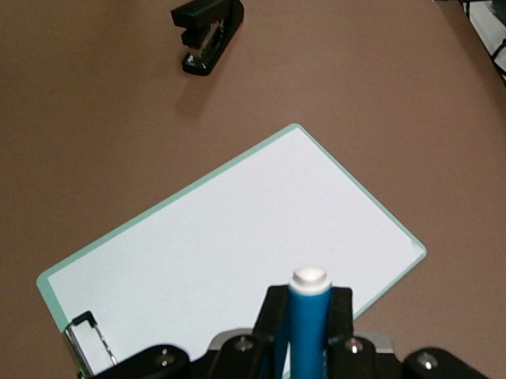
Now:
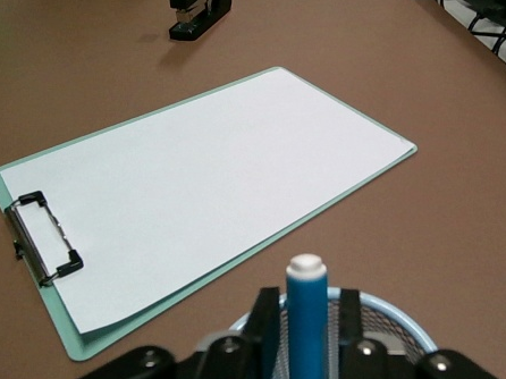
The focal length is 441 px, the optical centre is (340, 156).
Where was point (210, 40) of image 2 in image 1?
[225, 75]
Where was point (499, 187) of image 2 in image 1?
[497, 306]
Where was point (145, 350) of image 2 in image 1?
on the gripper
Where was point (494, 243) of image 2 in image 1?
hidden
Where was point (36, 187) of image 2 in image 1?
[85, 303]
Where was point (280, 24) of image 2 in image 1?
[296, 48]
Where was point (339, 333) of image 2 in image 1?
on the gripper
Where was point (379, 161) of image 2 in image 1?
[390, 271]
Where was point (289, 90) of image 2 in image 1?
[307, 162]
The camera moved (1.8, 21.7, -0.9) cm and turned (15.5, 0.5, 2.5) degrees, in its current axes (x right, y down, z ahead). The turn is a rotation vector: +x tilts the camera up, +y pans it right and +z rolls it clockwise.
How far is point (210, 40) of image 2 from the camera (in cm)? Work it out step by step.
Match in image 1: (225, 75)
Lens distortion: small
Corrected for the turn = (225, 75) rotated by (-15.5, -0.5, -2.5) degrees = (221, 200)
Shift in y = 200 - 40 = 160 px
Pixels from centre = 200 - 156 = 44 px
Depth = (focal length * move down - pixels from centre * move ahead) / shift = (441 * 21.7 - 44 * (-0.9)) / 160 = (9569.7 - (-39.6)) / 160 = 9609.3 / 160 = 60.1 cm
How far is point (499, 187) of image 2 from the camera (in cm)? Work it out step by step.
Match in image 1: (497, 306)
Lens distortion: small
Corrected for the turn = (497, 306) rotated by (-15.5, -0.5, -2.5) degrees = (525, 447)
Shift in y = 447 - 187 = 260 px
Pixels from centre = 447 - 156 = 291 px
Depth = (focal length * move down - pixels from centre * move ahead) / shift = (441 * 21.7 - 291 * (-0.9)) / 260 = (9569.7 - (-261.9)) / 260 = 9831.6 / 260 = 37.8 cm
